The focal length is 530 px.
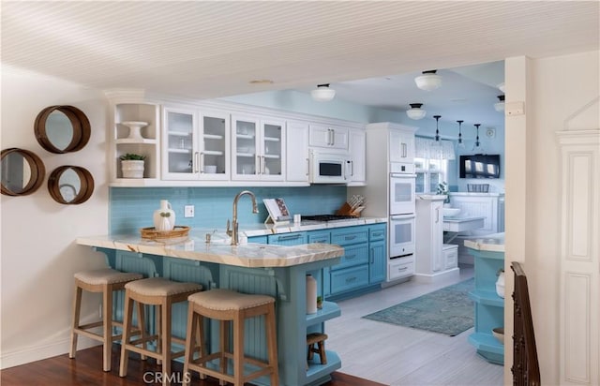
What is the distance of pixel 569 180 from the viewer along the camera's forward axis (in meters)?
3.22

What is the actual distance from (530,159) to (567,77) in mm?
531

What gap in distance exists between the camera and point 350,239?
20.2 ft

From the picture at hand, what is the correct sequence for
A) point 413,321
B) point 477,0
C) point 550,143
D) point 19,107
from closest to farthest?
1. point 477,0
2. point 550,143
3. point 19,107
4. point 413,321

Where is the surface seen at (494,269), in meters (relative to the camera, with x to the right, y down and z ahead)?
(1.53, 0.60, 4.20)

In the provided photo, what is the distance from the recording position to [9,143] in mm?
3885

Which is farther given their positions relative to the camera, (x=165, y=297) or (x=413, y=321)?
(x=413, y=321)

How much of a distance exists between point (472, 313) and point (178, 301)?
327 cm

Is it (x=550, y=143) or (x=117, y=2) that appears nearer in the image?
(x=117, y=2)

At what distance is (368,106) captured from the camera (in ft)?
23.4

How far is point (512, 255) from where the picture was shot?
327cm

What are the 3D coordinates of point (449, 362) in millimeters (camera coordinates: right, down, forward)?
(1134, 1283, 4043)

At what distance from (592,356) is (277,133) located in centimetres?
363

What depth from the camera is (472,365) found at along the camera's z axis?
396cm

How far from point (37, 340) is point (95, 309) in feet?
1.68

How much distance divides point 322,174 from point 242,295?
3108 millimetres

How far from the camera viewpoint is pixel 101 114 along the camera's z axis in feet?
14.7

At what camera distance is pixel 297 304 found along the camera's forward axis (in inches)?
130

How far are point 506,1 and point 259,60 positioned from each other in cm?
159

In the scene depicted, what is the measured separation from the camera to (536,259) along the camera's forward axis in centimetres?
335

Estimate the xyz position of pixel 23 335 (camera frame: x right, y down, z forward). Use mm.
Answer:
(-2066, 1070, 3990)

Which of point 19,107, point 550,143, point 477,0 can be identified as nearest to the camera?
point 477,0

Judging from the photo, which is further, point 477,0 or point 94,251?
point 94,251
